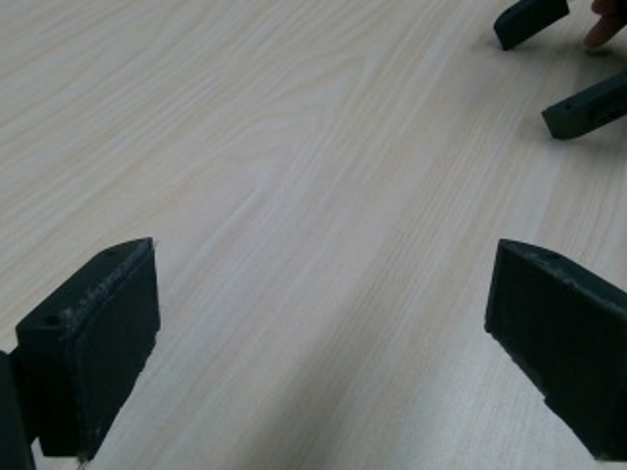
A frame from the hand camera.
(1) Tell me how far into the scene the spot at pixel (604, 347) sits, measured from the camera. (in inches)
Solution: Estimated at 2.8 inches.
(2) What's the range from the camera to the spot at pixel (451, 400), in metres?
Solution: That's 0.158 metres.
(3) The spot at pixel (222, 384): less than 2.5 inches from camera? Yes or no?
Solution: No.
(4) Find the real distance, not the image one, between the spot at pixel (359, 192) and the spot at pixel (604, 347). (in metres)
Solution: ~0.147 metres
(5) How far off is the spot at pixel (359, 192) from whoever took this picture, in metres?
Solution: The depth is 0.210 metres.
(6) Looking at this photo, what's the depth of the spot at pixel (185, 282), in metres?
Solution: 0.174 metres or so.
